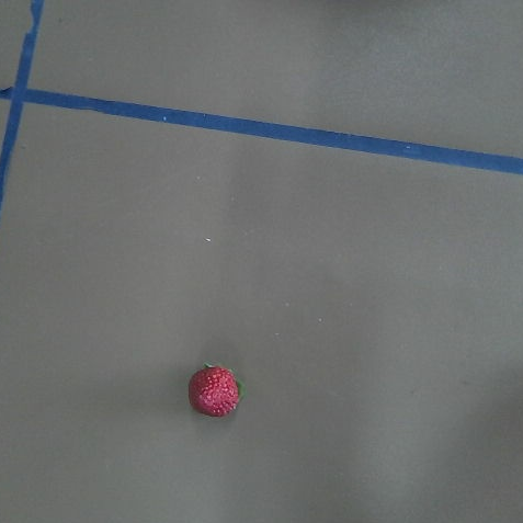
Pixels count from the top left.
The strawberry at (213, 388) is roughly 3.3 cm across.
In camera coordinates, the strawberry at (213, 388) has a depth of 30.8 cm.
